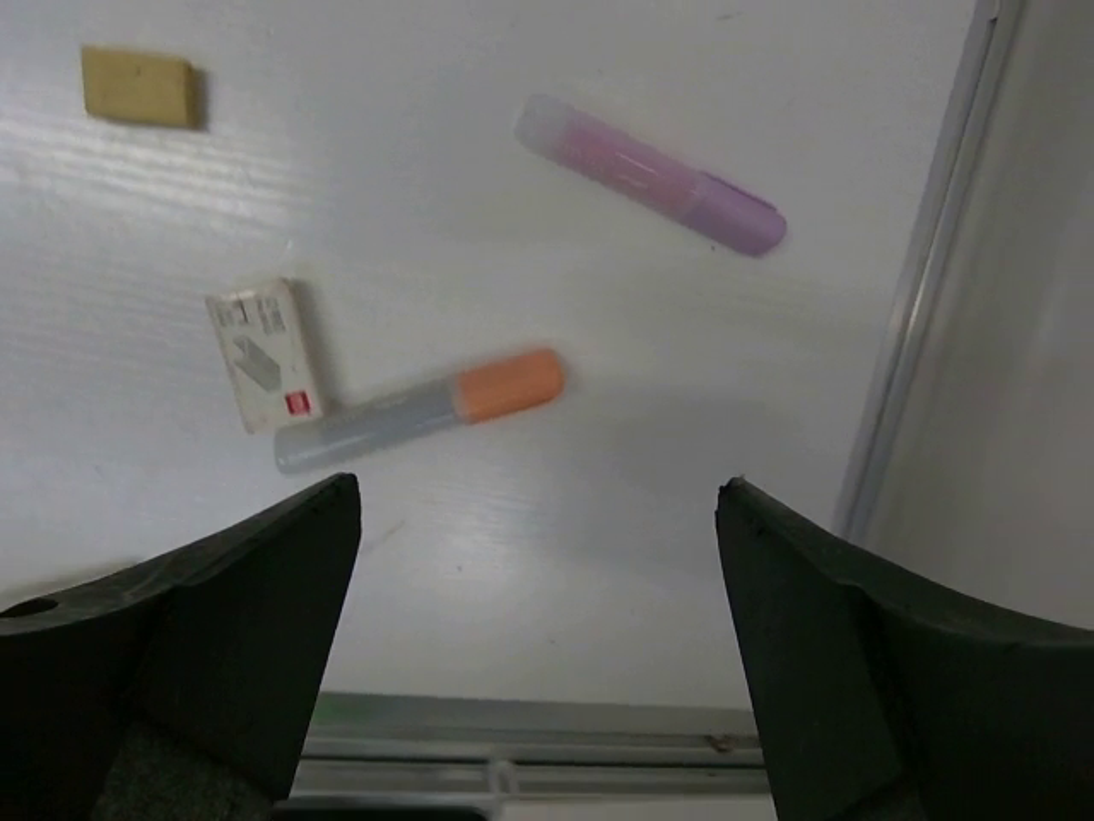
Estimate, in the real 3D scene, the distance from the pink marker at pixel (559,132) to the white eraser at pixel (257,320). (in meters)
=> Just about 0.138 meters.
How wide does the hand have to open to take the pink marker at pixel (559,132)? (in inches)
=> roughly 0.8 inches
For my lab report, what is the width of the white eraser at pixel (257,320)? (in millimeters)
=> 30 millimeters
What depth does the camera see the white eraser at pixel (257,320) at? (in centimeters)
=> The camera is 24.9 centimeters from the white eraser at pixel (257,320).
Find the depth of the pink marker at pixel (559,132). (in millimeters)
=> I'd say 268 millimeters.
